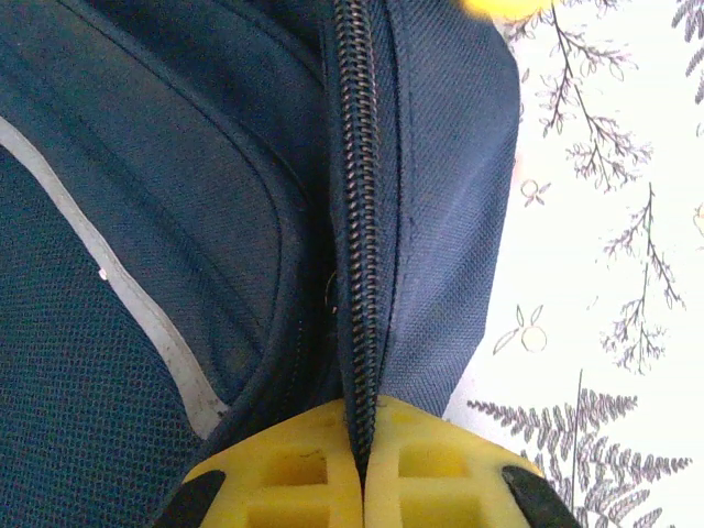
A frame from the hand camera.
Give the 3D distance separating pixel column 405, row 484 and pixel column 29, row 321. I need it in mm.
Around 129 mm

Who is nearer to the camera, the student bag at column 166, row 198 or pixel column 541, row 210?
The student bag at column 166, row 198

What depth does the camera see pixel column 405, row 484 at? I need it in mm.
Around 60 mm

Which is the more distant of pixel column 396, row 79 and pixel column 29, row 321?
Pixel column 29, row 321

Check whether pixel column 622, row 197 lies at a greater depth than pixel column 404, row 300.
Yes

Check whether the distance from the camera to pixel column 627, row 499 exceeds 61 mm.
Yes

